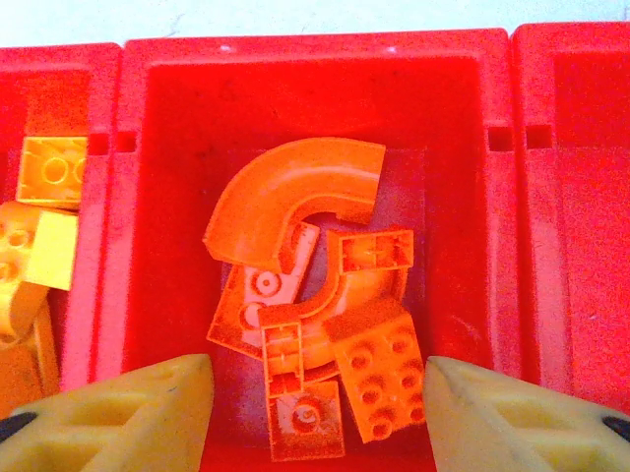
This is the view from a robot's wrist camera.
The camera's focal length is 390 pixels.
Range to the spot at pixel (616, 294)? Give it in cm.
About 17.0 centimeters
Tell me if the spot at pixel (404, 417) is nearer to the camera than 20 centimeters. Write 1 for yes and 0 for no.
1
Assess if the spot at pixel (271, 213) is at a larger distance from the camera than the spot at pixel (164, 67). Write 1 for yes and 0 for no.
1
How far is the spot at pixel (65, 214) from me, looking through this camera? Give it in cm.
About 16.6 centimeters
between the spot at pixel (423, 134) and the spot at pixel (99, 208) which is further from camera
The spot at pixel (423, 134)
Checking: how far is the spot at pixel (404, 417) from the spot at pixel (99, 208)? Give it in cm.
About 12.7 centimeters
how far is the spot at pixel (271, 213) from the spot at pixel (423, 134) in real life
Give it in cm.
About 7.3 centimeters
